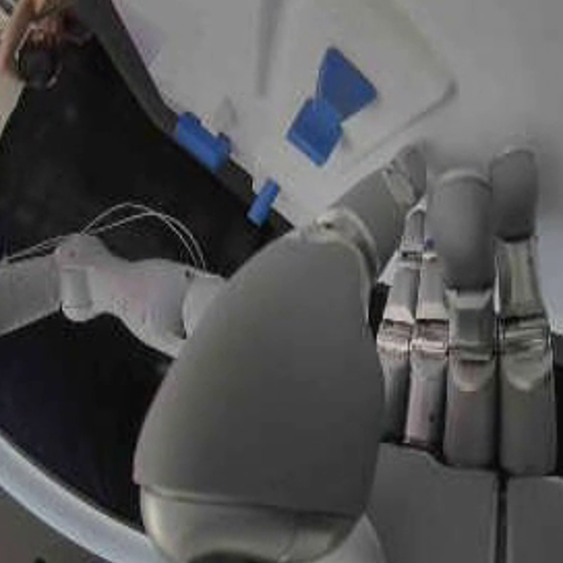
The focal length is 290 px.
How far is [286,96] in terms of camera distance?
14.4cm

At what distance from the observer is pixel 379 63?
0.264 ft

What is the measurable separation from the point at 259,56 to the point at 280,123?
2.16 inches

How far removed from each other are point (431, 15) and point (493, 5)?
1.9 cm

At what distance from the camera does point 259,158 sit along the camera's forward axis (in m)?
0.270

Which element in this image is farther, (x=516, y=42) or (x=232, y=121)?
(x=232, y=121)

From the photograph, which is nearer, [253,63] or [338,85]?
[338,85]

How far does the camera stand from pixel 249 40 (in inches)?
4.72

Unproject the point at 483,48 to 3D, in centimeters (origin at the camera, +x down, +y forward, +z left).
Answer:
(-5.3, 5.4, -5.3)

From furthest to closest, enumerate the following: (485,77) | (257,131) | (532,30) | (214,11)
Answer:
1. (257,131)
2. (214,11)
3. (485,77)
4. (532,30)

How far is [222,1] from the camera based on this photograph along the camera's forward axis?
0.346 ft

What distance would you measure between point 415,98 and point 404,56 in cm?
1.3

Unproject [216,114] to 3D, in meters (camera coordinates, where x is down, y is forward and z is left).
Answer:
(-0.106, 0.215, 0.057)

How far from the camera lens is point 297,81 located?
0.414 ft

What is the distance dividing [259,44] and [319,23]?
38 millimetres

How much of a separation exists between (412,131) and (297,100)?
65 mm

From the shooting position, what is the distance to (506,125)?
0.216 ft

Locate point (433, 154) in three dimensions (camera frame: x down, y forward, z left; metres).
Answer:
(-0.045, 0.105, -0.064)

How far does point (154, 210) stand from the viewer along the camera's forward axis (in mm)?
1051

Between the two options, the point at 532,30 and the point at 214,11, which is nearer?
the point at 532,30

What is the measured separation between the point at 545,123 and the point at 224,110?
219mm

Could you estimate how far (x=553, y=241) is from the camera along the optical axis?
82mm

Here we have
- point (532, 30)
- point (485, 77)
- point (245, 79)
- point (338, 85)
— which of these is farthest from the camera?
point (245, 79)
